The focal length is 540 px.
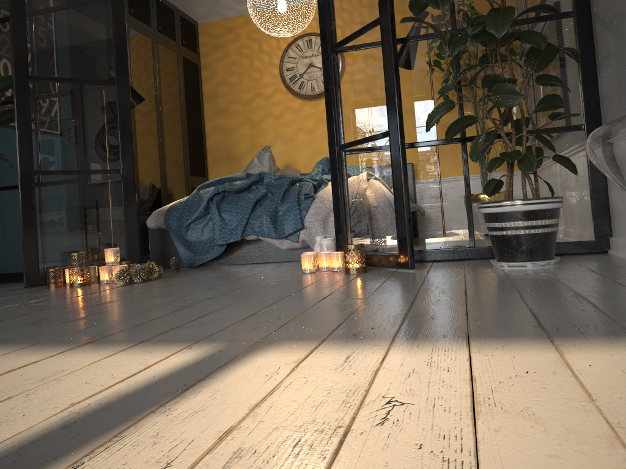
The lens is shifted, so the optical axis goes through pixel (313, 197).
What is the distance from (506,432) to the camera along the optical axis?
0.65 metres

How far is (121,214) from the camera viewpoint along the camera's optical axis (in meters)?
3.33

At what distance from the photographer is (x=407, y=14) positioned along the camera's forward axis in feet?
9.72

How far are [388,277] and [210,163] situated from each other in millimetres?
4166

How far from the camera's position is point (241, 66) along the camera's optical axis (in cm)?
608

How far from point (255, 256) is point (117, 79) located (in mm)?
1447

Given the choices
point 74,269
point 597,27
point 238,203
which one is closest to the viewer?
point 597,27

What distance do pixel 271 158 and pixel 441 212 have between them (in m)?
2.46

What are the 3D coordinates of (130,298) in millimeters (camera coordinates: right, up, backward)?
(-768, -424, -2276)

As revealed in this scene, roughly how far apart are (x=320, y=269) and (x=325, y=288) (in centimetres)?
67

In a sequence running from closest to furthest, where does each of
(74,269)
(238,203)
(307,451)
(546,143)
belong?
(307,451)
(546,143)
(74,269)
(238,203)

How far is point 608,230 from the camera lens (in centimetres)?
267

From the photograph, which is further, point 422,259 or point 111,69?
point 111,69

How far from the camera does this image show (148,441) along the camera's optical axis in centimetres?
71

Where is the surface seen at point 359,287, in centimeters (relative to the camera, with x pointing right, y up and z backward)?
(18, -35, -207)

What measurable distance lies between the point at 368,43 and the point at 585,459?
2.39 m

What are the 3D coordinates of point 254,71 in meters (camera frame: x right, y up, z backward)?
(-0.65, 1.41, -6.04)

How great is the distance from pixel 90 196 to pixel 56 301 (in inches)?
41.2

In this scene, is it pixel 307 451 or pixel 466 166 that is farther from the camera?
pixel 466 166

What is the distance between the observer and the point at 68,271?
3.03m

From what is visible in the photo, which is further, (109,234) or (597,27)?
(109,234)

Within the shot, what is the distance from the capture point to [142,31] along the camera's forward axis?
5047 millimetres

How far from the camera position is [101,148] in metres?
3.30
